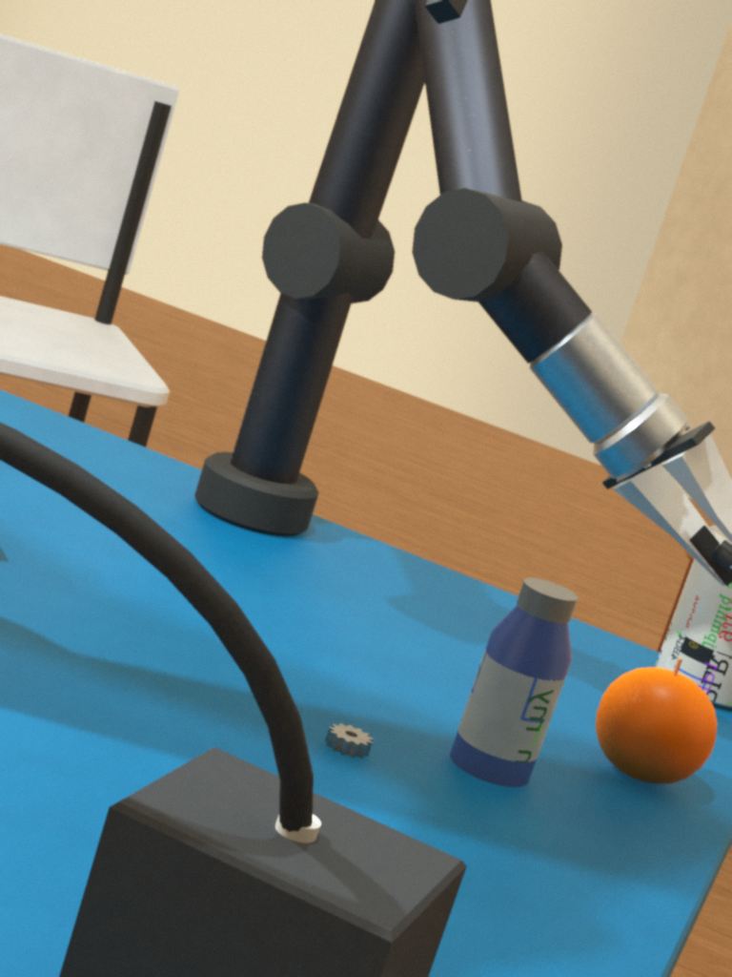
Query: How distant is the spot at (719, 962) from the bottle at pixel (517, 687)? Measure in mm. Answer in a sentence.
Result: The distance of the bottle at pixel (517, 687) from the spot at (719, 962) is about 1603 millimeters.
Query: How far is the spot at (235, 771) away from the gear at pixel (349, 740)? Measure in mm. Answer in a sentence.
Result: The distance from the spot at (235, 771) to the gear at pixel (349, 740) is 326 millimeters.
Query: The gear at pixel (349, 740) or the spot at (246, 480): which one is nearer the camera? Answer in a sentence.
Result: Between the spot at (246, 480) and the gear at pixel (349, 740), the nearer to the camera turns out to be the gear at pixel (349, 740).
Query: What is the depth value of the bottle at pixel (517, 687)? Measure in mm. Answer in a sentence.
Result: In this image, the depth of the bottle at pixel (517, 687) is roughly 944 millimeters.
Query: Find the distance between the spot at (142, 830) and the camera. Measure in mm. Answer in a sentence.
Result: Along the camera's viewing axis, the spot at (142, 830) is 555 millimeters out.
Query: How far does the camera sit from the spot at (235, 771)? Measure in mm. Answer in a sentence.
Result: From the viewpoint of this photo, the spot at (235, 771) is 609 millimeters away.
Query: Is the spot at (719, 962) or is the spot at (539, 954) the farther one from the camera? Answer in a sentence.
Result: In terms of distance to the camera, between the spot at (719, 962) and the spot at (539, 954) the larger belongs to the spot at (719, 962).
